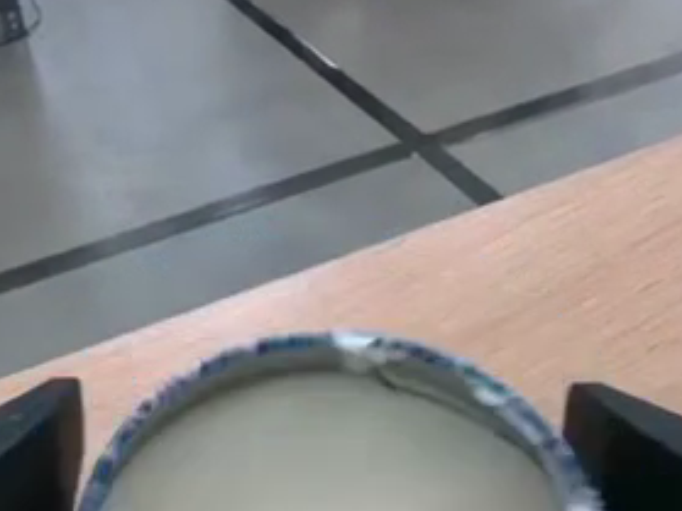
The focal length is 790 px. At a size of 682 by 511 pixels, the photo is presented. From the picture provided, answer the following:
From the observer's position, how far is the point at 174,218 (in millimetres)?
1660

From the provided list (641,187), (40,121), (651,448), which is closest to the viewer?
(651,448)

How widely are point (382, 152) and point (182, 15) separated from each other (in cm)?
89.4

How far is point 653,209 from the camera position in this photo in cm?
18.2

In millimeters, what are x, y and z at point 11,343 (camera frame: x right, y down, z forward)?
(-609, 162, 1399)

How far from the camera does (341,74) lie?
2108 mm

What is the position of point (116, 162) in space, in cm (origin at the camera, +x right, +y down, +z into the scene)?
(-52.5, -21.6, 181.0)

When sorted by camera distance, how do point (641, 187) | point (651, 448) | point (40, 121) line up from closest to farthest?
point (651, 448)
point (641, 187)
point (40, 121)

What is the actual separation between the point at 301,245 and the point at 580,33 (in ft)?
3.796

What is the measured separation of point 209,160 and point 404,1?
0.937m

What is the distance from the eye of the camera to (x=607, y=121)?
1.966m

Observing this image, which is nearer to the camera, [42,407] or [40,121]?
[42,407]

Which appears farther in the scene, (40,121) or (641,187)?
(40,121)

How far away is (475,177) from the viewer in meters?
1.785

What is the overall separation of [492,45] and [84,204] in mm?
1197

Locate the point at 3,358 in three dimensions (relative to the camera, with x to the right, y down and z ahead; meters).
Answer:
(-0.611, 0.185, 1.369)

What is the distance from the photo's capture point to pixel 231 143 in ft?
6.149

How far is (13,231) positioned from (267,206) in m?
0.545

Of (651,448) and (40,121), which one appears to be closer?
(651,448)

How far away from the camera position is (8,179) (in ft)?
5.767

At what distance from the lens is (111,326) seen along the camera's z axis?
143.5 cm

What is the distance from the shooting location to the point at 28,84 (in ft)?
6.777

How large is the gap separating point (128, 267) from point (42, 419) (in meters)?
1.514
